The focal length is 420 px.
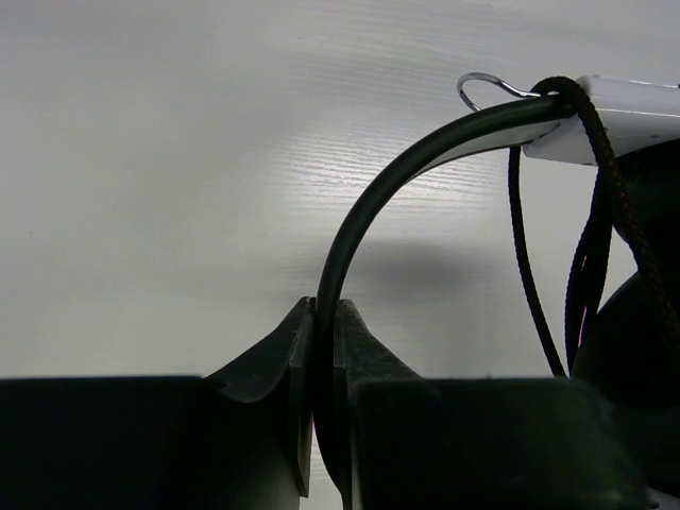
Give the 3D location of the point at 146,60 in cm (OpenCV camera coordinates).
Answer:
(-12.1, -12.3, 25.2)

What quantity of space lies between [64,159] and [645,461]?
0.309 metres

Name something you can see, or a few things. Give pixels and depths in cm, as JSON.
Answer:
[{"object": "thin black headband", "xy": [366, 202], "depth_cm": 12.3}, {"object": "white cup mount", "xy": [626, 113], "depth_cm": 12.0}]

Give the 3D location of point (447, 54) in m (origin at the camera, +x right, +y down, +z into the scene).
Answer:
(0.074, -0.146, 0.292)

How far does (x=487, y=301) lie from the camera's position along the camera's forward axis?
0.289 m

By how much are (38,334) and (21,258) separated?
44mm

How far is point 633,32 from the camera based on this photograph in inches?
12.77

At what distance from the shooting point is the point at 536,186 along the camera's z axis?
0.301 meters

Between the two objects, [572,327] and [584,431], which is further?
[572,327]

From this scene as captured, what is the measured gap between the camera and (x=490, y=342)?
0.288m

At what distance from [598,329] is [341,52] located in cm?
22.6

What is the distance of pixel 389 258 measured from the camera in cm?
27.6

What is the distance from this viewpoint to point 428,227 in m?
0.283

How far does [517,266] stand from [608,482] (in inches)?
11.24

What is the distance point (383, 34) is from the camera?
0.928ft

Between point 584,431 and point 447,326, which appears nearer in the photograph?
point 584,431

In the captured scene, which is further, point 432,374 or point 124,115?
point 432,374

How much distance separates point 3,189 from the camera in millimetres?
233
